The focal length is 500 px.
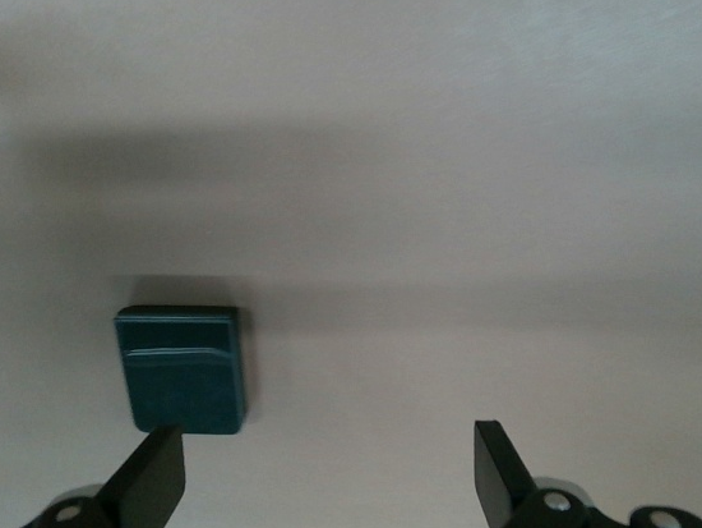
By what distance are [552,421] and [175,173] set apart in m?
0.276

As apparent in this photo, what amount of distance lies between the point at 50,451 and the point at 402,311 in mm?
268

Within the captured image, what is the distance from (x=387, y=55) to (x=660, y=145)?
0.495 ft

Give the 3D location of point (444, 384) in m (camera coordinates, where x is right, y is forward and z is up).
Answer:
(0.059, 0.312, -0.075)

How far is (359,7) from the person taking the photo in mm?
241

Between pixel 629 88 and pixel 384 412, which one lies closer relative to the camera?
pixel 629 88

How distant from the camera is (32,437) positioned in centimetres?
34.8

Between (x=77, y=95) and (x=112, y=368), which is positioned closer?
(x=77, y=95)

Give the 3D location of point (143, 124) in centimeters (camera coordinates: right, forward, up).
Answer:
(-11.3, 26.9, 7.6)

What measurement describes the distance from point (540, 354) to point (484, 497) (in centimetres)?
18.2

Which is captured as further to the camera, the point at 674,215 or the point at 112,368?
the point at 112,368

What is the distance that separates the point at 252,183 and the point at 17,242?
0.150 meters

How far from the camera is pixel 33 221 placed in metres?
0.292

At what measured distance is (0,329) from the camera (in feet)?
1.047

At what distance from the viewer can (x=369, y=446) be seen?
13.09 inches

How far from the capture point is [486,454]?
0.132 m

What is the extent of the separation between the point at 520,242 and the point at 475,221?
0.093 ft

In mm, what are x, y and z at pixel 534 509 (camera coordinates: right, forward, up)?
(38, 102, -51)

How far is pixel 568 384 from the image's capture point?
0.305 meters

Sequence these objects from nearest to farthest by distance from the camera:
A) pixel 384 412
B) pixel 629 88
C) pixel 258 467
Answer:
pixel 629 88
pixel 384 412
pixel 258 467

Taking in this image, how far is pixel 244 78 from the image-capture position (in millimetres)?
257

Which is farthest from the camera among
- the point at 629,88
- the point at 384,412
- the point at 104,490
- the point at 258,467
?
the point at 258,467

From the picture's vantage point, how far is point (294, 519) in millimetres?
360
